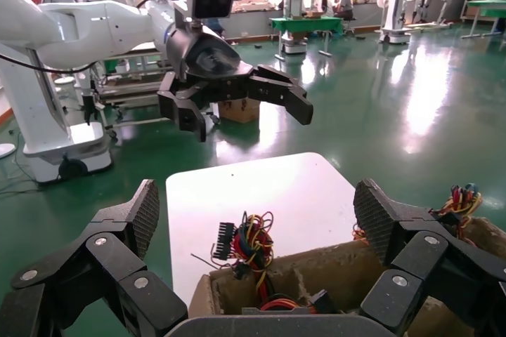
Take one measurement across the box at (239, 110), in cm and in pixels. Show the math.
Physical size ~ 38.3 cm
Edge pixels: (218, 110), (258, 110)
Size in pixels = 258 - 218 = 40 px
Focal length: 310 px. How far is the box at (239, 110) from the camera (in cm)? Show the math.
Distance from the camera = focal length * physical size / size in pixels = 310 * 38.3 / 40 = 296.8 cm
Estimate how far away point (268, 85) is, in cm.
33.5
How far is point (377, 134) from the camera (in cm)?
245.7
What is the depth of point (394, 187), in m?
1.888
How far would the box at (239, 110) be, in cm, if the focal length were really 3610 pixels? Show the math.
Distance from the camera = focal length * physical size / size in pixels = 3610 * 38.3 / 40 = 3456.6 cm
